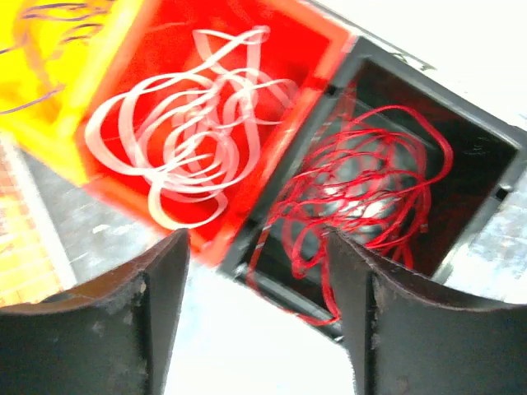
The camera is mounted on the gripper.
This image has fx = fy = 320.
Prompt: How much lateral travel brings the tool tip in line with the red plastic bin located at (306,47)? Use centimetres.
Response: right by 3.2

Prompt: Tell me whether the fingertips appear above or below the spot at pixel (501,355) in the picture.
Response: above

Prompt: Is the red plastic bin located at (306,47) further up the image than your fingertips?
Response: yes

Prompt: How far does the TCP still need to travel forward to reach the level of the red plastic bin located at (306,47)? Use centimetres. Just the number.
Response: 12.1

